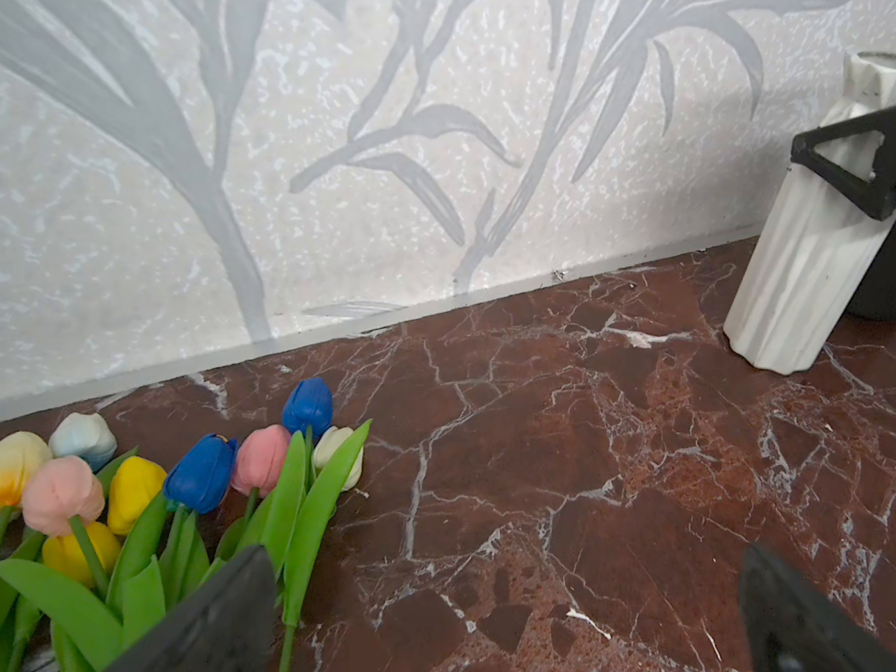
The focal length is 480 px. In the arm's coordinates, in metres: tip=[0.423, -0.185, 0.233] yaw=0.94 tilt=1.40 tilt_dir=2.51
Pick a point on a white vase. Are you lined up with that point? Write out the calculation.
White vase: at (796, 285)
Going straight down, the gripper lands: below the picture
Offset right in the picture ≈ 0.248 m
Offset up in the picture ≈ 0.276 m
Picture right, in the arm's axes = (cos(yaw), sin(yaw)) = (cos(0.94), sin(0.94)) = (0.590, 0.808)
Picture up, in the arm's axes = (-sin(yaw), cos(yaw)) = (-0.808, 0.590)
Move = offset right * picture right + offset up * picture up = 0.248 * (0.590, 0.808) + 0.276 * (-0.808, 0.590) = (-0.077, 0.363) m
Goal = tip + move = (0.423, -0.185) + (-0.077, 0.363) = (0.346, 0.178) m
Distance to move = sqrt((-0.077)^2 + 0.363^2) = 0.371 m
Lined up (within 0.02 m)? 0.371 >= 0.02, so no
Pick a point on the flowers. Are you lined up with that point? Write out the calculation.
Flowers: at (64, 501)
Going straight down, the gripper lands: below the picture
Offset right in the picture ≈ -0.242 m
Offset up in the picture ≈ 0.111 m
Picture right, in the arm's axes = (cos(yaw), sin(yaw)) = (cos(0.94), sin(0.94)) = (0.590, 0.808)
Picture up, in the arm's axes = (-sin(yaw), cos(yaw)) = (-0.808, 0.590)
Move = offset right * picture right + offset up * picture up = -0.242 * (0.590, 0.808) + 0.111 * (-0.808, 0.590) = (-0.232, -0.130) m
Goal = tip + move = (0.423, -0.185) + (-0.232, -0.130) = (0.191, -0.315) m
Distance to move = sqrt((-0.232)^2 + (-0.130)^2) = 0.266 m
Lined up (within 0.02 m)? 0.266 >= 0.02, so no
